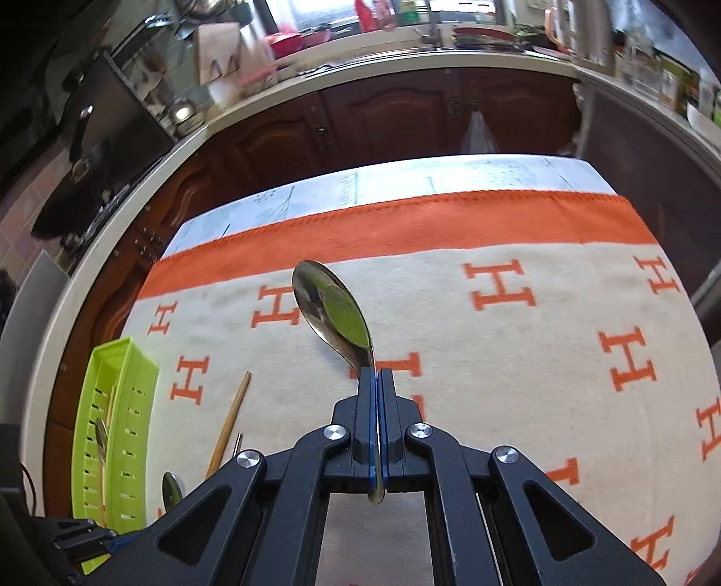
Query: Give me the depth of the large steel spoon near (334, 311). Use mm. A rough figure will do.
Result: 132 mm
Query: From the viewpoint of this shot, is the cloth near (496, 361) under 73 mm away? Return a boolean.
Result: False
Query: What depth does the camera see the point at (451, 439) at? Use mm. A rough figure will do.
Result: 74 mm
Query: From the camera, how far is the point at (475, 258)? Use mm. A rough figure will do.
Result: 202 mm
Query: What's the distance from my viewpoint to the point at (508, 359)? Use mm. A rough figure will do.
Result: 154 mm
Query: Order the point at (173, 367) and the point at (555, 447) by distance to the camera: which is closest?
Result: The point at (555, 447)
Query: At what distance from the camera does the point at (561, 256) appear? Use mm. A rough figure will do.
Result: 184 mm
Query: Has the point at (413, 238) got more than 600 mm of space between it and the camera? Return a boolean.
Result: False
